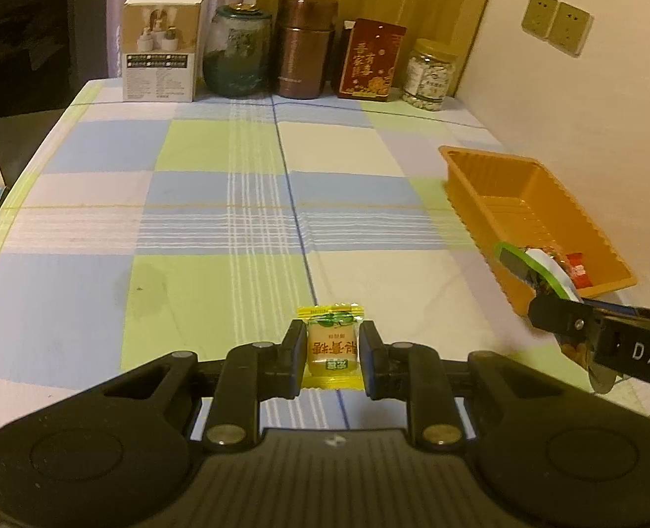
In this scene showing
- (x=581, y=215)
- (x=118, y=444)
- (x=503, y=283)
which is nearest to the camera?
(x=118, y=444)

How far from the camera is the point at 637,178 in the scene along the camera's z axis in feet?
1.289

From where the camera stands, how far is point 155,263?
33.8cm

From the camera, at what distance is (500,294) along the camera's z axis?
1.283 feet

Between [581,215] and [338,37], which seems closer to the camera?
[581,215]

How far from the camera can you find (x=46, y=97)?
2.060ft

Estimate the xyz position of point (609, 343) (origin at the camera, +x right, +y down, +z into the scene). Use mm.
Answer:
(113, 34, 114)

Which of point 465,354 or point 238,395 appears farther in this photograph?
point 465,354

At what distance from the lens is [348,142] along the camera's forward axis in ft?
1.843

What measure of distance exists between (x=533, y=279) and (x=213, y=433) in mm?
186

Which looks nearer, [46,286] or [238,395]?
[238,395]

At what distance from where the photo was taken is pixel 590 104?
1.484 ft

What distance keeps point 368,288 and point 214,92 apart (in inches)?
18.75

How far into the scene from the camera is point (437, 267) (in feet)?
1.326

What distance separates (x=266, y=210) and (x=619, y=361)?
0.378 meters

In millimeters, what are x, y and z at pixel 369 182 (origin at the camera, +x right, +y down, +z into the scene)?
(61, -110, 494)

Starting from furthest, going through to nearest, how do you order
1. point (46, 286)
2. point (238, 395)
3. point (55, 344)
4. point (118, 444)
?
point (46, 286) → point (55, 344) → point (238, 395) → point (118, 444)

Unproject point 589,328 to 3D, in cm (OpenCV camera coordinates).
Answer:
(11.6, 3.0, 13.1)

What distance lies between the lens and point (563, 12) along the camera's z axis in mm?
443

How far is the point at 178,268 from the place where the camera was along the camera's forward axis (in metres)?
0.341

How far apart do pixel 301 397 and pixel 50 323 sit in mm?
234

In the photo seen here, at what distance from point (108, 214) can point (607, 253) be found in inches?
24.81

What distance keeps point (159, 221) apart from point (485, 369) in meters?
0.373
